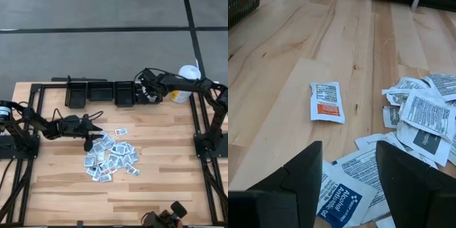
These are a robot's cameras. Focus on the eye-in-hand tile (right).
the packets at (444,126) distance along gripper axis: 7.6 centimeters
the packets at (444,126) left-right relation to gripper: Right
